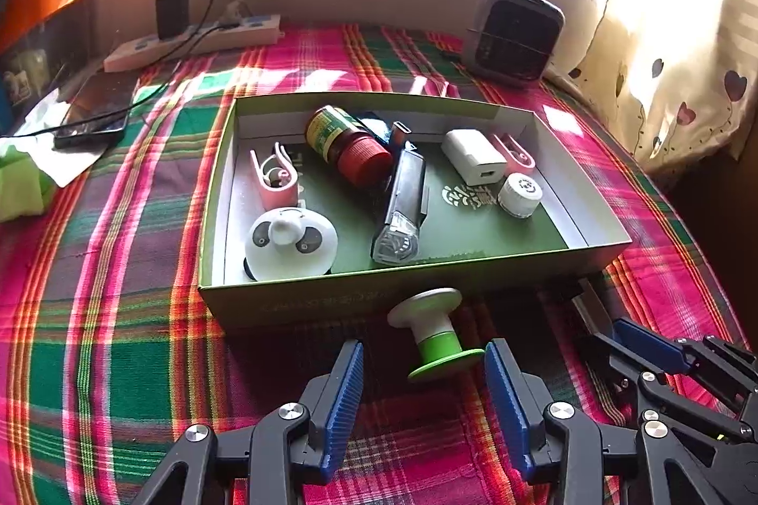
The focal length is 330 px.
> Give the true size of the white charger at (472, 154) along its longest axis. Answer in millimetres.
Approximately 47mm
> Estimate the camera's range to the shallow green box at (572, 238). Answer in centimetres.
Approximately 22.2cm
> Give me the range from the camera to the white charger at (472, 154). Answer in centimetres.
Approximately 21.0cm
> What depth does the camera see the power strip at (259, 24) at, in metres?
Approximately 0.291m
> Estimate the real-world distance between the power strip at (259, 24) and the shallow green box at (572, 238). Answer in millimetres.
Approximately 426mm
